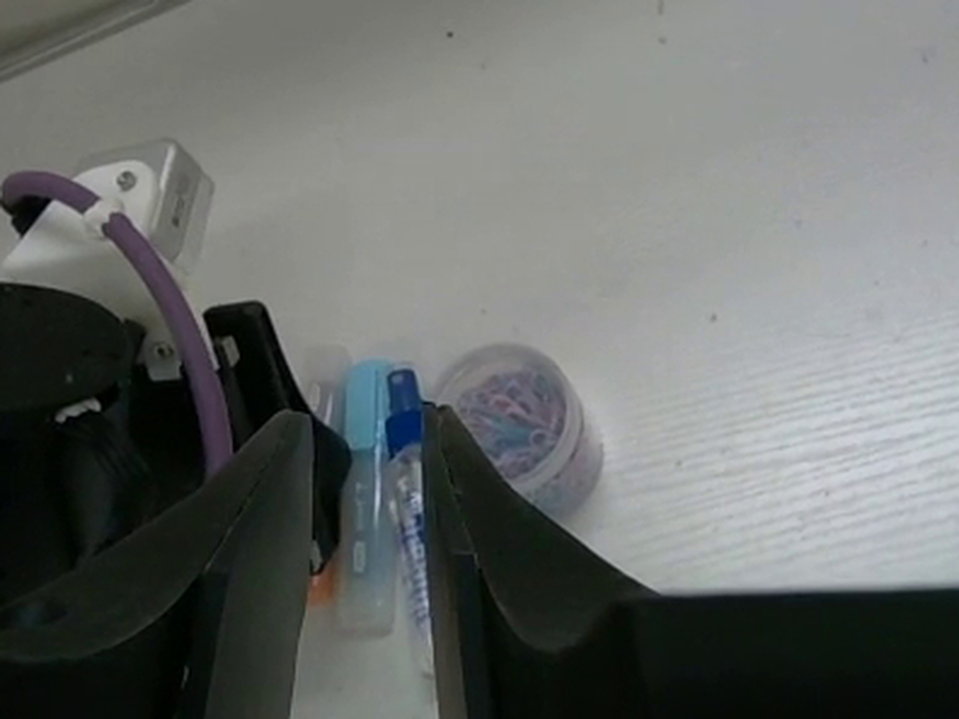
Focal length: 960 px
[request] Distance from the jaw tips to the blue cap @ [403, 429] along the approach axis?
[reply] 0.138 m.
